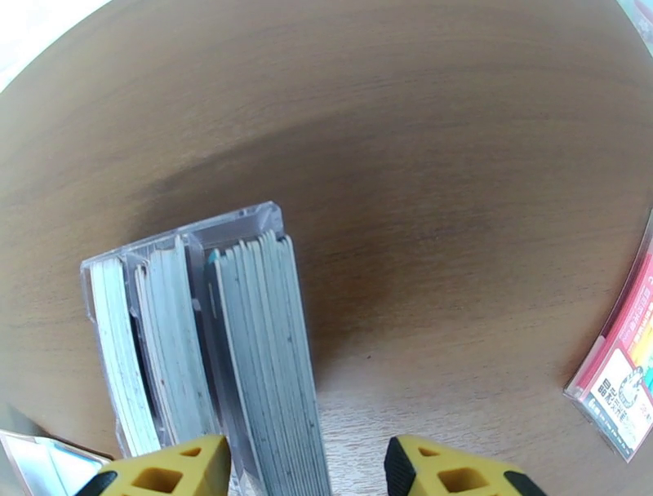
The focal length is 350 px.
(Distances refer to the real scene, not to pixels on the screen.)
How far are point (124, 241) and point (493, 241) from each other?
196mm

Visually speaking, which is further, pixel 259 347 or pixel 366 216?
pixel 366 216

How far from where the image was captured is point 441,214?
15.2 cm

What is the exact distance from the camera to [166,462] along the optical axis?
6.7cm

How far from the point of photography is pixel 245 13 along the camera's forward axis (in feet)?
0.532

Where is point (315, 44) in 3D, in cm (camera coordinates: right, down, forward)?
(-0.3, -12.4, 15.8)

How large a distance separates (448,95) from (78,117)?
0.242 metres

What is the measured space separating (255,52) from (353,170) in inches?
3.62

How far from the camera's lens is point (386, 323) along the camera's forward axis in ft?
0.513

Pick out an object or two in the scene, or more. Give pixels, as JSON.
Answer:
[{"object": "red packet", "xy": [621, 383]}]

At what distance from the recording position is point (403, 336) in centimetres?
15.6

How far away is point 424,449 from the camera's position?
0.255 feet

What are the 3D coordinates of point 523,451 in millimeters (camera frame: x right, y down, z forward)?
(117, 104, 150)

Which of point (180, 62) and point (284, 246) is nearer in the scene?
point (284, 246)

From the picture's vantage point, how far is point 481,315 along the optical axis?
15.1cm

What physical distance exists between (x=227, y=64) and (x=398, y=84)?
96 millimetres

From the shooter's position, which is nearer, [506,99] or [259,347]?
[259,347]

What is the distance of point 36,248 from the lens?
18.4 centimetres
